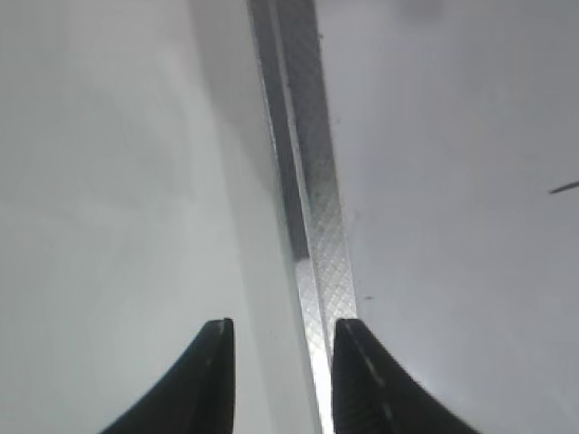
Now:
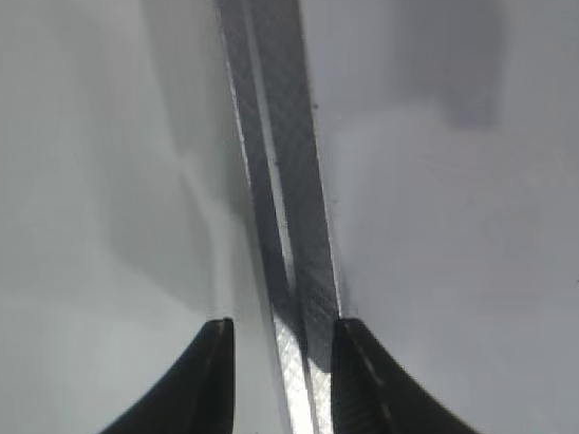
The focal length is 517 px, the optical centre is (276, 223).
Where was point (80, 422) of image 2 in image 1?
[142, 339]
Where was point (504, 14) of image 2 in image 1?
out of view
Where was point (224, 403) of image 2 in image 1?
on the gripper
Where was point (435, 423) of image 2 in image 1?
on the gripper
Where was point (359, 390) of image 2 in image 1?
on the gripper
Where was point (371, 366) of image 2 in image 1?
on the gripper
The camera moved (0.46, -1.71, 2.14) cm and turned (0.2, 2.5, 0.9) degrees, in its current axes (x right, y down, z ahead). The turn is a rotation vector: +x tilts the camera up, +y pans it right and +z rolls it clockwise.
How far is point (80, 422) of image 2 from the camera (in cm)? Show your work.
In image 1: (142, 339)
Lens distortion: small
Without the rotation = (142, 339) rotated by (-0.2, -2.5, -0.9) degrees = (119, 345)
Shift in y = 345 - 422 = -77 px
Pixels from centre = 345 - 223 = 122 px
Depth = (focal length * move down - pixels from centre * move ahead) / shift = (517 * (-1.71) - 122 * 2.14) / (-77) = (-884.07 - 261.08) / (-77) = -1145.15 / (-77) = 14.9 cm
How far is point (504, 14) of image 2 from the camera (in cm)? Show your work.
In image 1: out of view, so can't triangulate
Depth: about 11.7 cm
